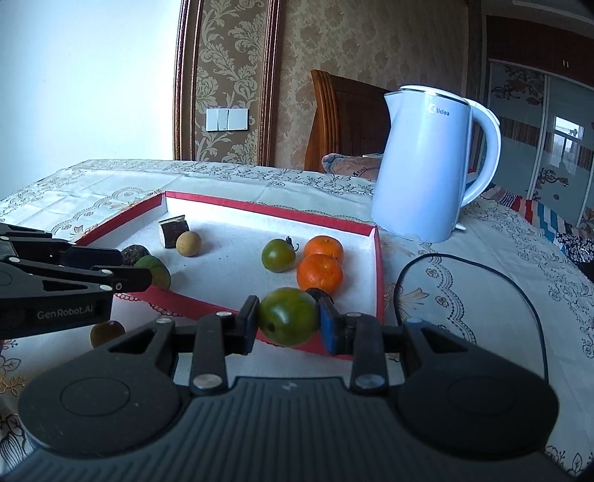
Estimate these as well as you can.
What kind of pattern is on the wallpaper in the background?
The wallpaper has an ornate pattern of leaves and scrolls.
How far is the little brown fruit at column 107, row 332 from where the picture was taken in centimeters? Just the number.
17.1
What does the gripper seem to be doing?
Picking up a round green fruit
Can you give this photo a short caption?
Robot gripper at work on a cloth-covered table
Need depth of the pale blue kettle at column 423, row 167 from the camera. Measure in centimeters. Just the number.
36.7
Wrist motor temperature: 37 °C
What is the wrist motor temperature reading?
37 °C
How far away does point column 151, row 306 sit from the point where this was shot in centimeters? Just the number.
23.1
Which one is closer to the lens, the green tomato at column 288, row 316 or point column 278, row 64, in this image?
green tomato at column 288, row 316
